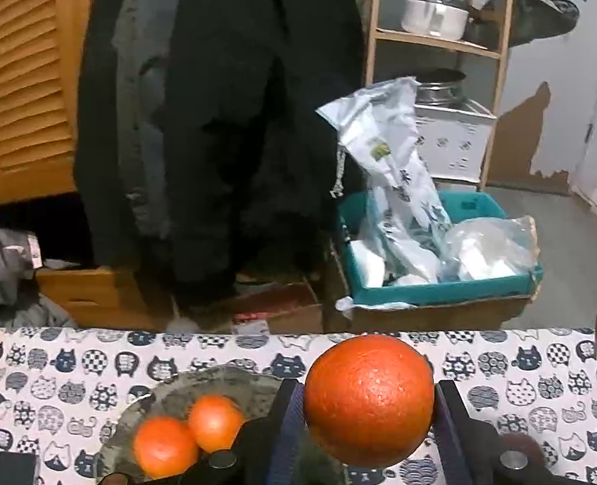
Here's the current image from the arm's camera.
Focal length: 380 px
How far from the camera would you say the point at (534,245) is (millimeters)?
531 millimeters
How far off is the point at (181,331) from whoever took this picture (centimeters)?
91.7 centimeters
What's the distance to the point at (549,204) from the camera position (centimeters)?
155.0 centimeters
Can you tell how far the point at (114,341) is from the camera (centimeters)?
42.7 centimeters
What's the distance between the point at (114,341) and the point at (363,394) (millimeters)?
426 millimeters
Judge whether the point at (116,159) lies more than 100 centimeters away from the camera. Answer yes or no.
no
